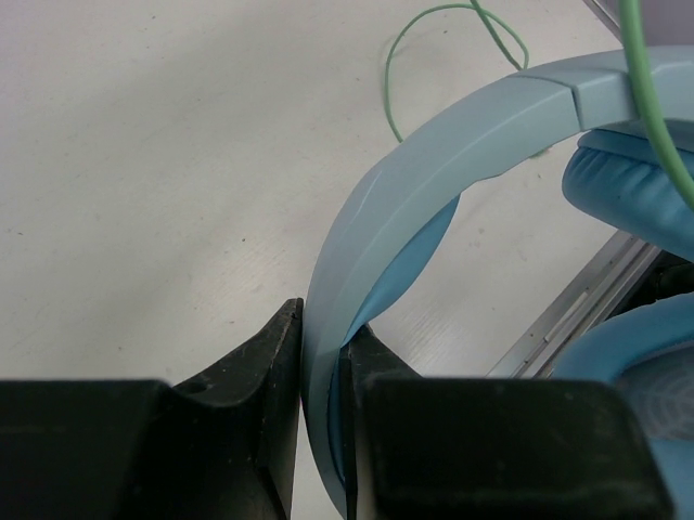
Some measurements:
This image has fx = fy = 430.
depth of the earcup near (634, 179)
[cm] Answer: 10.8
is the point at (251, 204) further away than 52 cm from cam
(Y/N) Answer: N
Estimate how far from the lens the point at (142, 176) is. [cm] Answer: 38.6
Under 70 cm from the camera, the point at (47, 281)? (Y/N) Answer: Y
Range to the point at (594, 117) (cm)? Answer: 8.7
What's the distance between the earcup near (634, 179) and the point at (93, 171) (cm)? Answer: 40.5
